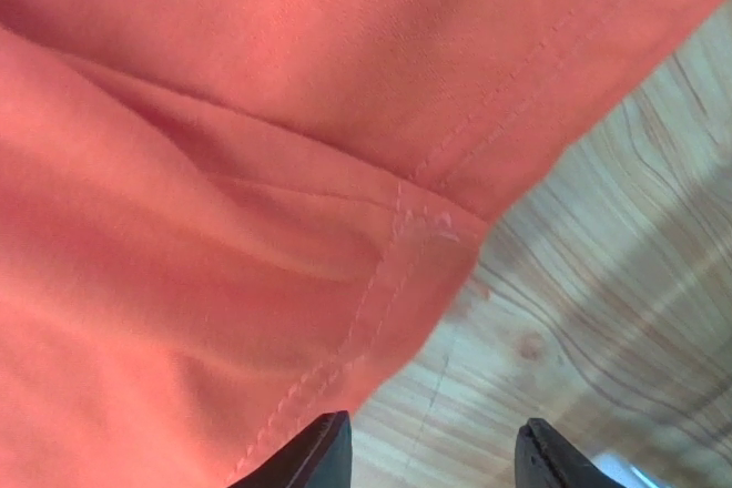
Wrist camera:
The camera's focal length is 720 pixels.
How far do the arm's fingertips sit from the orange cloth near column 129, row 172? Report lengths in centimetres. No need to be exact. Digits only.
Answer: 7
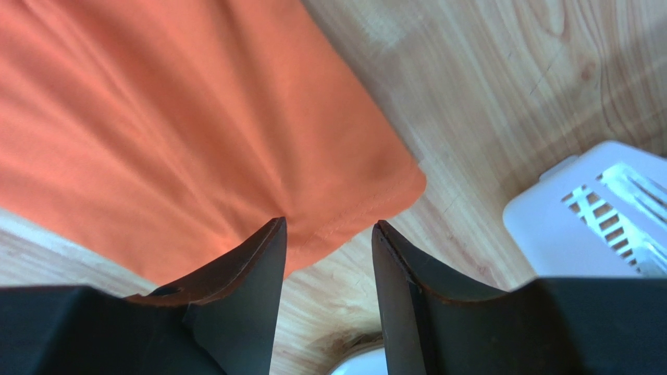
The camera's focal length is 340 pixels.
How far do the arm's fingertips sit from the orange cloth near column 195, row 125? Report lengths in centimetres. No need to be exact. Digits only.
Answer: 8
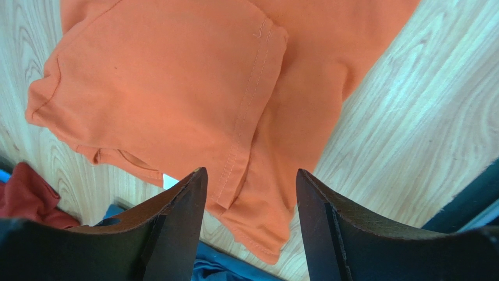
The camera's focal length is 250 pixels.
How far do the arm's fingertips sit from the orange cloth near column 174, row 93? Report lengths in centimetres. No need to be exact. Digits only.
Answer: 10
